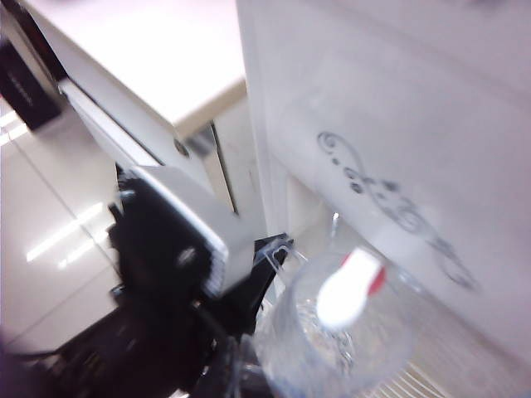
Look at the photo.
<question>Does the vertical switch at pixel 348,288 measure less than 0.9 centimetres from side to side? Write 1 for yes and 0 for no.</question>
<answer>0</answer>
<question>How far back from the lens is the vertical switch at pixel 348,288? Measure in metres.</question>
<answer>Its depth is about 0.185 metres.</answer>
